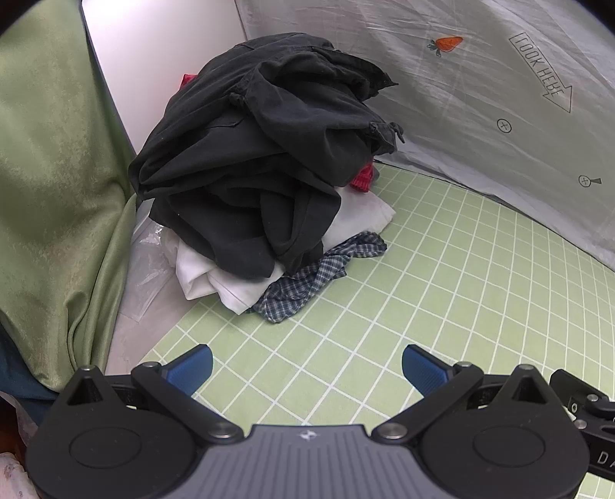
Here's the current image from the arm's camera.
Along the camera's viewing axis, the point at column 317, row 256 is 38 centimeters out.
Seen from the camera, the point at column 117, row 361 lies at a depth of 32 centimeters.
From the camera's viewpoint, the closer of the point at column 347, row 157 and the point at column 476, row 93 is the point at column 347, row 157.
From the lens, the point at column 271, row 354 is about 32 centimeters away.
